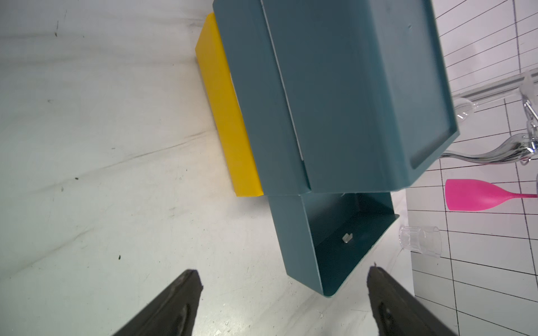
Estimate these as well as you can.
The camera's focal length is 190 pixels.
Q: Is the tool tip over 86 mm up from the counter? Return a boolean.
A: true
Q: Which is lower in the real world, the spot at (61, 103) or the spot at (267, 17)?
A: the spot at (61, 103)
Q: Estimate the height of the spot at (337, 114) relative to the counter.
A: 194 mm
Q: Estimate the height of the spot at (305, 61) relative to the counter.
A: 180 mm
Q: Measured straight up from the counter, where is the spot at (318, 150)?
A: 172 mm
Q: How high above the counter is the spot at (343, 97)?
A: 201 mm
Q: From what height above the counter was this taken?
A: 263 mm
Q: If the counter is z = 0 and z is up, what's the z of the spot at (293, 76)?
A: 166 mm
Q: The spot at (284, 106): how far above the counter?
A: 150 mm
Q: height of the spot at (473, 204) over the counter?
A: 187 mm
